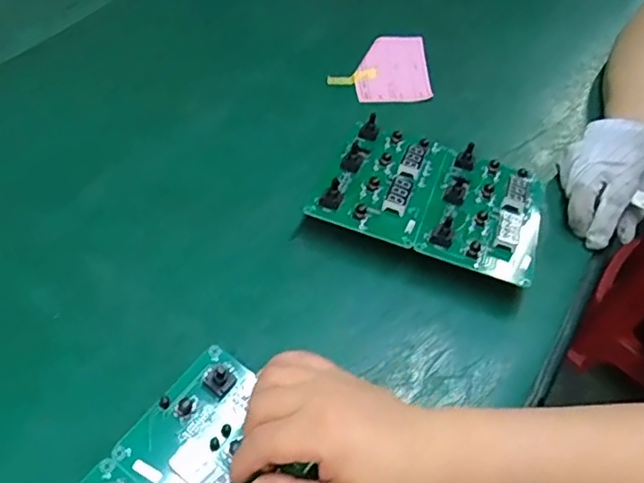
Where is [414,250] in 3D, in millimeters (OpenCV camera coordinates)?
(78, 8, 506)

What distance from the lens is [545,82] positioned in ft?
2.303

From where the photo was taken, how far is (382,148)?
599 mm

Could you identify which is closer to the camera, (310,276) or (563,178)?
(310,276)

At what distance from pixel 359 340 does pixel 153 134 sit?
31.0 cm

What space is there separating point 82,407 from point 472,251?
32.9 cm

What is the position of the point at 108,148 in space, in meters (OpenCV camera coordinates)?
(-0.213, -0.093, 0.596)

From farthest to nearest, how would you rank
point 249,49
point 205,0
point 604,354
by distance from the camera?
point 604,354 > point 205,0 > point 249,49

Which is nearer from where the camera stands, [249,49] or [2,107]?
[2,107]

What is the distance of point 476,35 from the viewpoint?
0.765 meters

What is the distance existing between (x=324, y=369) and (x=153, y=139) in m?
0.369

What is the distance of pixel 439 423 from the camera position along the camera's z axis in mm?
325

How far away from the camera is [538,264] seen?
529mm

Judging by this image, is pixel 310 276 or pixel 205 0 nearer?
pixel 310 276

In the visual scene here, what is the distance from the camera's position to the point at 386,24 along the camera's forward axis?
0.817m

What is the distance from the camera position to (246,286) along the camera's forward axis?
1.672 ft

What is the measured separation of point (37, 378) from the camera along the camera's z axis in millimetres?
451

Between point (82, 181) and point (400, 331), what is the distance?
0.326 meters

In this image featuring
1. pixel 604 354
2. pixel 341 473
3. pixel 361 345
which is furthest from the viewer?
pixel 604 354

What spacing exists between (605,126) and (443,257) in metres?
0.241

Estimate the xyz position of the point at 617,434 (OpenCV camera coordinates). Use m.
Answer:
(0.164, 0.107, 0.332)

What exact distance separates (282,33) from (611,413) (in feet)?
2.228

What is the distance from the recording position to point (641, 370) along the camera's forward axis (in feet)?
3.781
